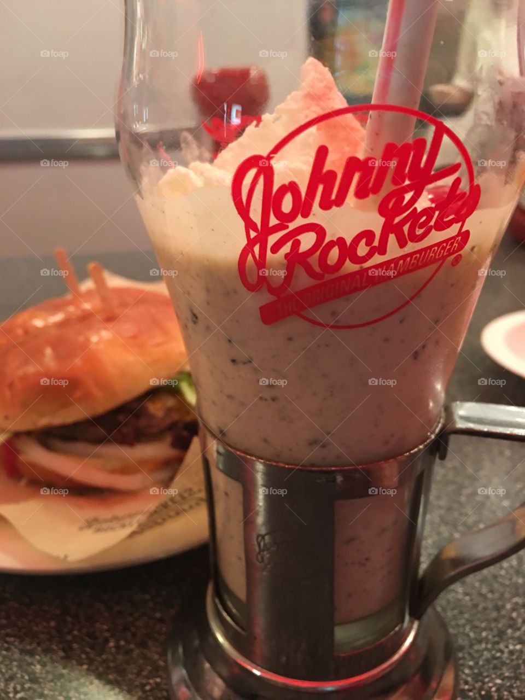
In terms of depth, which comes first from the camera: the spot at pixel (287, 273) or the wooden skewer at pixel (67, 271)?
The spot at pixel (287, 273) is closest.
Looking at this photo, is the burger patty at pixel (136, 422) farther from the camera than the milkshake at pixel (322, 310)? Reply YES or NO.
YES
Depth estimate for the sliced onion at pixel (85, 467), please. (Unit: m) Roughly is fine.
That's 0.46 m.
Depth order question: does the spot at pixel (153, 418) come after the spot at pixel (214, 136) going away from the camera? Reply YES or NO.
YES
